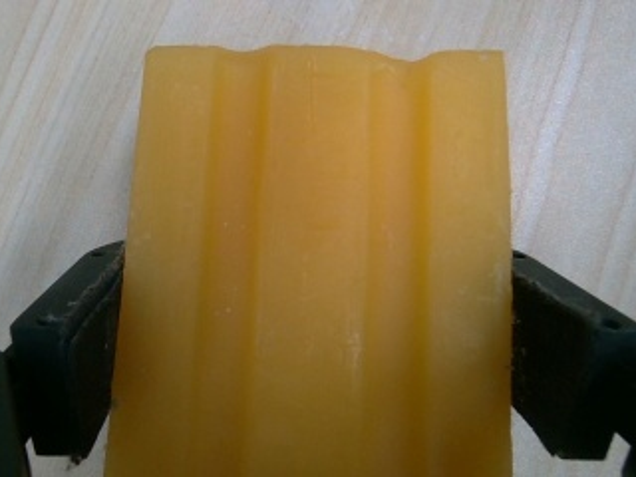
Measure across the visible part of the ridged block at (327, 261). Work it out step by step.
Actual span ≈ 6.4 cm
Edge pixels: (126, 261), (509, 261)
Span in the image = 509 - 126 = 383 px
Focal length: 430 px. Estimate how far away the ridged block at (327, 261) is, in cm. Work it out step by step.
Depth = focal length × actual span / span in the image = 430 × 6.4 / 383 = 7.2 cm
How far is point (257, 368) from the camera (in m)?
0.069
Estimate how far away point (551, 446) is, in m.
0.070
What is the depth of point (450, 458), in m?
0.067
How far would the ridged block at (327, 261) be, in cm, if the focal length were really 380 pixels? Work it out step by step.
Depth = focal length × actual span / span in the image = 380 × 6.4 / 383 = 6.3 cm
